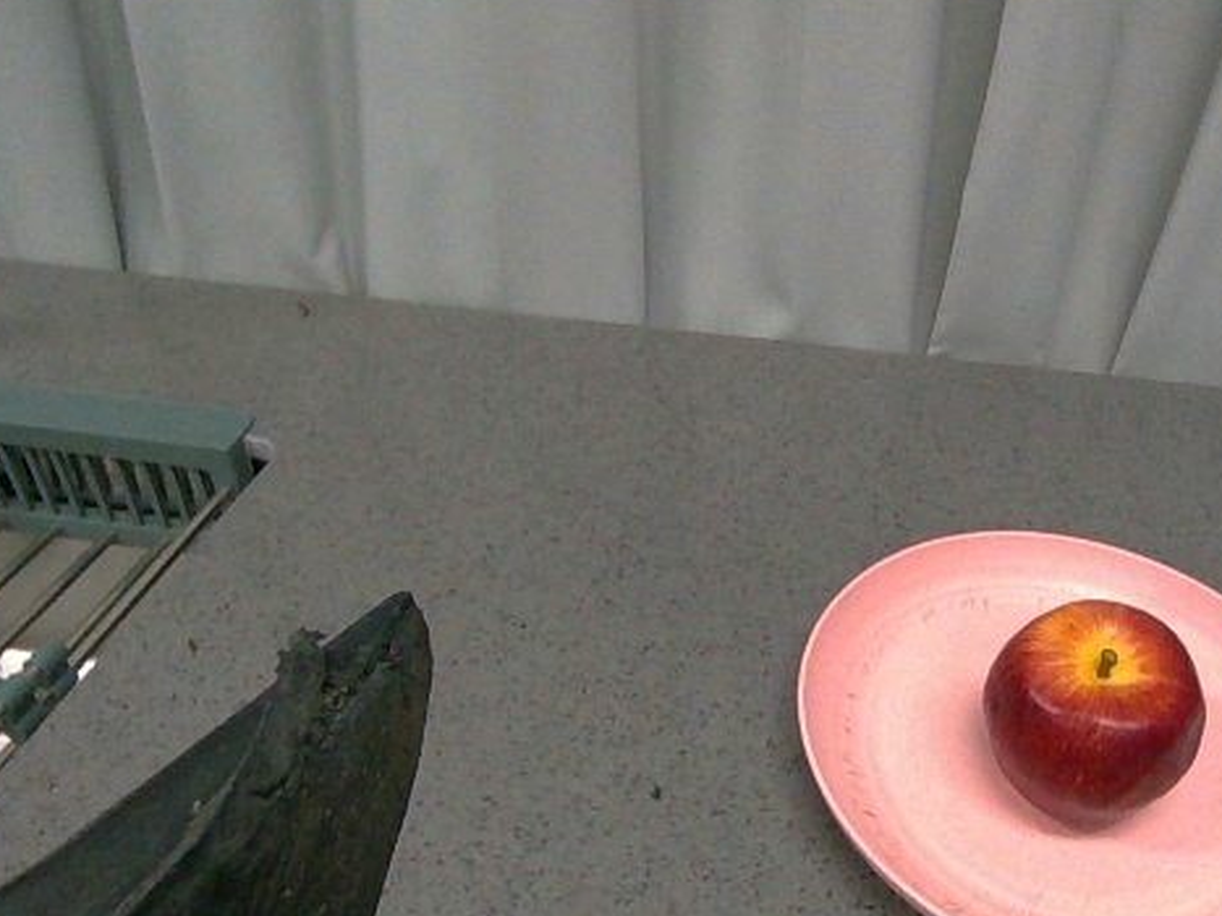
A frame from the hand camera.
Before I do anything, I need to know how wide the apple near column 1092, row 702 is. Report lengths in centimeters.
8.1cm

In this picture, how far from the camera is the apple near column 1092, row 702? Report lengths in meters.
0.377m

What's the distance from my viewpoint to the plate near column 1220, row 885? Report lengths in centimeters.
39.2cm

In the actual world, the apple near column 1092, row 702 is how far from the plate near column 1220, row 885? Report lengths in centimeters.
9.2cm

